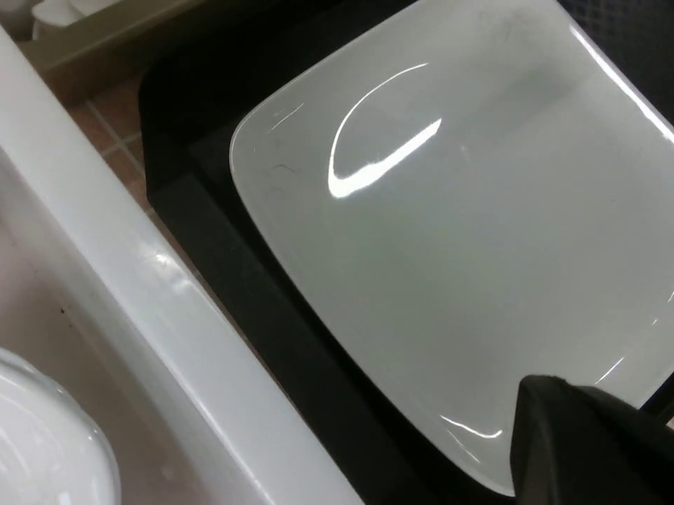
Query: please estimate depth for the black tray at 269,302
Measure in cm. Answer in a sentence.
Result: The black tray at 269,302 is at a depth of 29.6 centimetres.
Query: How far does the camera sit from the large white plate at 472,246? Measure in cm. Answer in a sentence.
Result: The picture puts the large white plate at 472,246 at a depth of 33.9 centimetres.
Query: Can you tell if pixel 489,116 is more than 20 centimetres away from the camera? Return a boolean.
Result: True
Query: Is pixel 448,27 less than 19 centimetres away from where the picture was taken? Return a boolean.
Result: False
